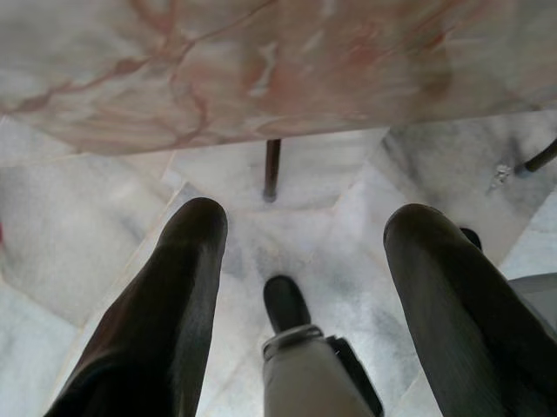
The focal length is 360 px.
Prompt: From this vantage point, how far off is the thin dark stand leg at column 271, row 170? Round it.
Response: About 54cm

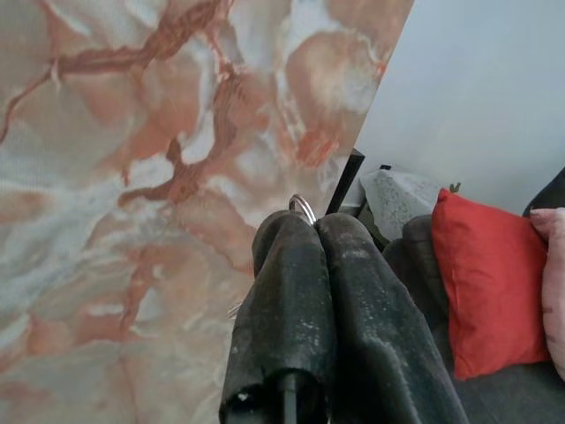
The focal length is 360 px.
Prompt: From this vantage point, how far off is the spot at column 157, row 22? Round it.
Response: About 18cm

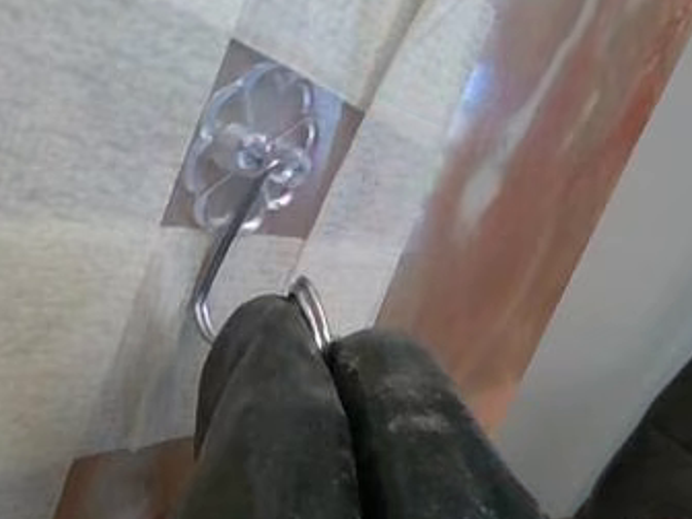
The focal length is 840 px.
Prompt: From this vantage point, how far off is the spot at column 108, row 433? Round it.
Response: About 11cm

